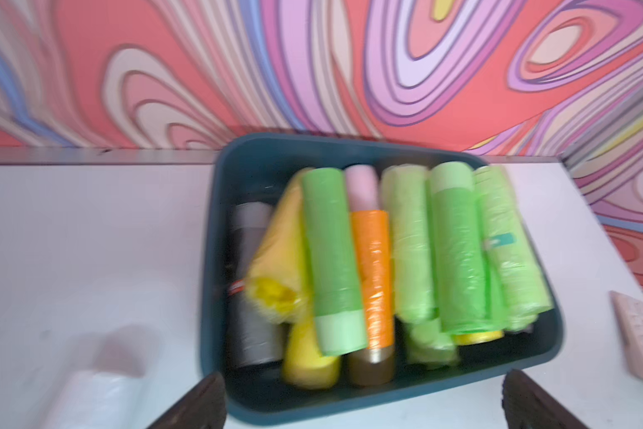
Relative to where the gripper currently aims, the dark teal storage box at (260,160) lies 11.0 cm left and 1.3 cm up.
